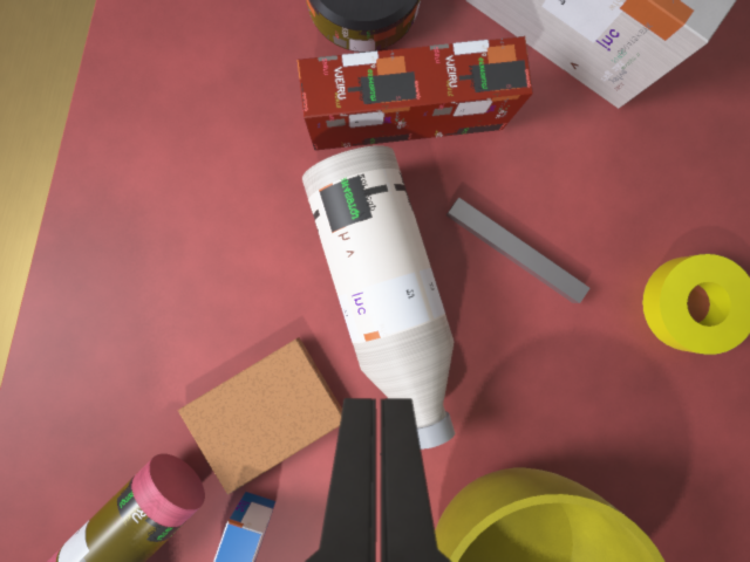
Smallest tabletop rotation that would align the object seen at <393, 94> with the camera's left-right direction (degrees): 7°
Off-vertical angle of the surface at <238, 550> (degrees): 90°
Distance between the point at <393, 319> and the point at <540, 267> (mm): 128 millimetres
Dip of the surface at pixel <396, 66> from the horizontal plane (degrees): 0°
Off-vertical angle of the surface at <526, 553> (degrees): 90°
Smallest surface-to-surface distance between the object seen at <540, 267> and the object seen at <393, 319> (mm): 32 millimetres
